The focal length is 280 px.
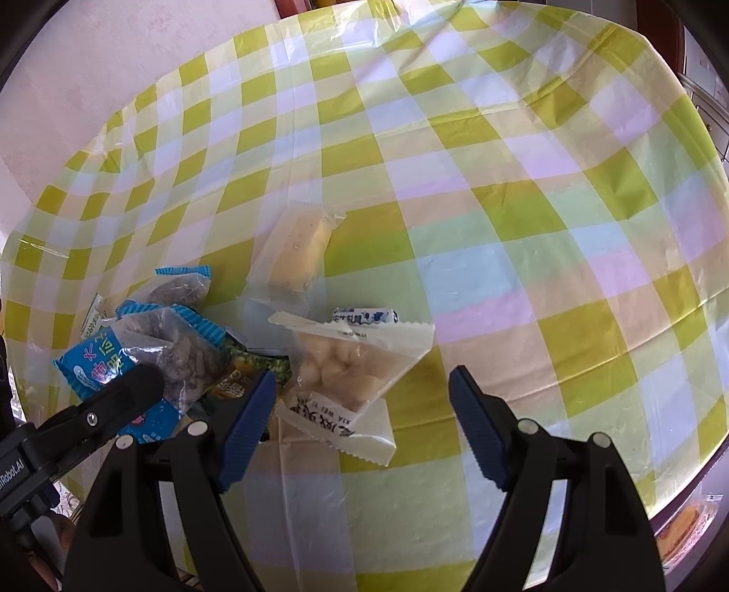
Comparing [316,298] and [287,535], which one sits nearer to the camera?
[287,535]

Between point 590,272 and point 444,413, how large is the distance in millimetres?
128

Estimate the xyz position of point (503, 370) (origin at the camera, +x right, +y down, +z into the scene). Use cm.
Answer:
(6.9, 3.5, 12.3)

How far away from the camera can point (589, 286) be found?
0.13m

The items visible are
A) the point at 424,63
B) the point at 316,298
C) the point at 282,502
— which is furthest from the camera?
the point at 424,63

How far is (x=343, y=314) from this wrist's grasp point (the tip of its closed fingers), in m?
0.03

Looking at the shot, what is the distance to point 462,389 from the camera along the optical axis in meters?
0.10

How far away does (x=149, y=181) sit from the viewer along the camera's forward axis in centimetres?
32.8

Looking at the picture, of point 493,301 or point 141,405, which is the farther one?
point 493,301

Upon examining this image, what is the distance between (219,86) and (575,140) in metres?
0.50

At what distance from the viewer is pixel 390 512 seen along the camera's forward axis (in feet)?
0.33

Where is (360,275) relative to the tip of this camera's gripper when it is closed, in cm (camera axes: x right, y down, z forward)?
(-0.3, -5.1, 3.9)

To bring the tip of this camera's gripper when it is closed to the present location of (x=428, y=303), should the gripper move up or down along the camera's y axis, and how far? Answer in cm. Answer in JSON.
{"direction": "up", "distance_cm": 3.4}

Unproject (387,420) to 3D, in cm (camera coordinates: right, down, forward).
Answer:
(1.1, 5.4, 11.7)

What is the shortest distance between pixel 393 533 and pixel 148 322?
5.91 inches

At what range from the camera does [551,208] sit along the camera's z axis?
163 millimetres

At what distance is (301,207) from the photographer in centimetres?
18.1

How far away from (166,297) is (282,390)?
10.3cm

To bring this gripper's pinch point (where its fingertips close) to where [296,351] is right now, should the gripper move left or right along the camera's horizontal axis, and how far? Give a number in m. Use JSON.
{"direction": "left", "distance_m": 0.030}

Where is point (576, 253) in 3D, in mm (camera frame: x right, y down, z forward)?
(138, -30, 143)

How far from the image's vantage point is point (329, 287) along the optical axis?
168 mm

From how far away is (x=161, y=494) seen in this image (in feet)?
0.38

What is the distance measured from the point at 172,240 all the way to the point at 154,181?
201 millimetres

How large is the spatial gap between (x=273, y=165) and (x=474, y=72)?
0.26m

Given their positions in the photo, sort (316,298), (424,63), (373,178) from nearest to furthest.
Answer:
1. (316,298)
2. (373,178)
3. (424,63)

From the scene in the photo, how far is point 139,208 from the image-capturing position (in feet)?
1.01

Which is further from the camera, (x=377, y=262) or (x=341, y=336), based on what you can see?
(x=377, y=262)
